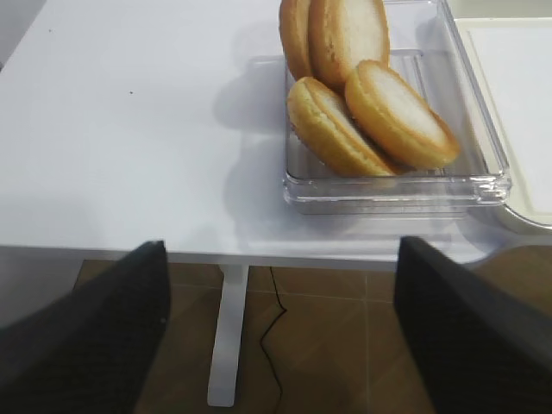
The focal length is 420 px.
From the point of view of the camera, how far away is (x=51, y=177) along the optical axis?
1.096ft

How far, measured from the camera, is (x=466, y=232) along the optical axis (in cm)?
28.5

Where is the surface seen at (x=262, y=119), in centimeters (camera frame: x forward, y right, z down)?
(35.6, -1.2, -5.7)

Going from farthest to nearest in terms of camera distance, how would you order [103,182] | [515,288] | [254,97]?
[515,288] > [254,97] > [103,182]

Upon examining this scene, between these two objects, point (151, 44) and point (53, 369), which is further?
point (151, 44)

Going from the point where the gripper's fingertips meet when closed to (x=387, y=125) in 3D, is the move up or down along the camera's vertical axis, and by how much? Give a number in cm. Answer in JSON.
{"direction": "up", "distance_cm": 6.6}

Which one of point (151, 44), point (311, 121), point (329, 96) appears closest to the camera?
point (311, 121)

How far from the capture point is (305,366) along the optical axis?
1.019 metres

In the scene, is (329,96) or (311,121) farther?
(329,96)

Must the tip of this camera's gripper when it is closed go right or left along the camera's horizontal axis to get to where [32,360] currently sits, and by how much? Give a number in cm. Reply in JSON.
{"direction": "left", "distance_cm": 3.6}

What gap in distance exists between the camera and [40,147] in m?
0.353

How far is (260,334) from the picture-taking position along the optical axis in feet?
3.509

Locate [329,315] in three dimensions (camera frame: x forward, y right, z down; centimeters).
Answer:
(108.9, 13.6, 32.8)

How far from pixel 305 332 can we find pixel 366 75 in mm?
897

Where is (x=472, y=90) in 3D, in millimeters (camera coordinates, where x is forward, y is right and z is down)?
(315, 145, -72)

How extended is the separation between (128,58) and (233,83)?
0.373 feet

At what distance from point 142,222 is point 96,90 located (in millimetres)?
158

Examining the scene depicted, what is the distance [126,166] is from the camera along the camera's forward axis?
33.6 cm

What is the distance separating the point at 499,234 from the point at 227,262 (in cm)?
18.4

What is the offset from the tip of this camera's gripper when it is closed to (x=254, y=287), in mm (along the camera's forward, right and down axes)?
(1022, -63, 243)

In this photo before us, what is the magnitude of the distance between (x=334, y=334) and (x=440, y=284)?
103.4 centimetres

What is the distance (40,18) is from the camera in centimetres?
46.3

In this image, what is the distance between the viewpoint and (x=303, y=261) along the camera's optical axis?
287mm

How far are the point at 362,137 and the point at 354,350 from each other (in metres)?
0.891

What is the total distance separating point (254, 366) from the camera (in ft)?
3.363

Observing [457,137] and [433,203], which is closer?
[433,203]

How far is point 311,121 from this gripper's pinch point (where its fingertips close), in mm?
143
